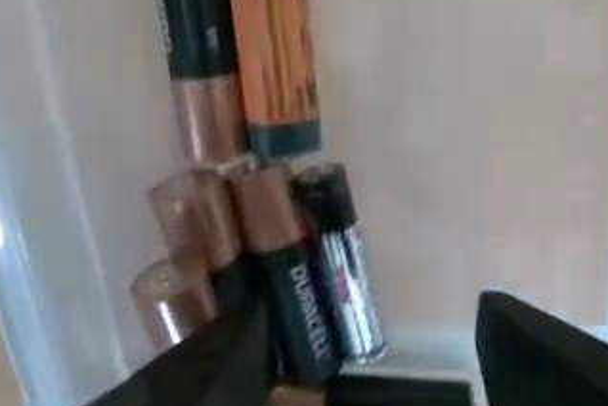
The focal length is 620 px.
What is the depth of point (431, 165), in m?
0.167
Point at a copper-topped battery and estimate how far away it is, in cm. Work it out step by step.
Location: (171, 290)
Edge pixels: (141, 313), (210, 285)
Apparent size = sqrt((210 - 141)^2 + (313 - 285)^2) = 74 px
Actual size: about 1.5 cm
Distance from the camera = focal length * actual size / apparent size = 620 * 1.5 / 74 = 12.6 cm
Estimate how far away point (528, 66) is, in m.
0.175
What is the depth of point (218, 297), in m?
0.123
